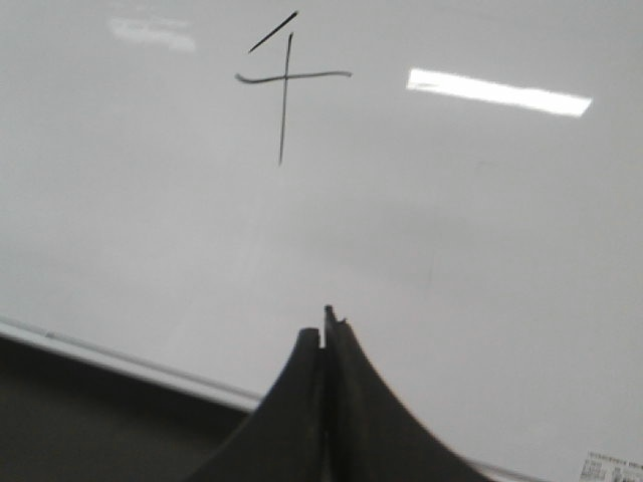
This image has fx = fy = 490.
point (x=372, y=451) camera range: 7 centimeters.
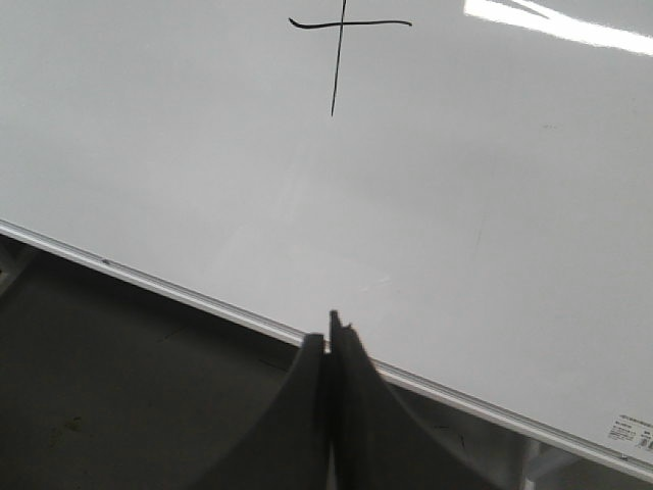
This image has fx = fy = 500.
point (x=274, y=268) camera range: 48 centimeters.
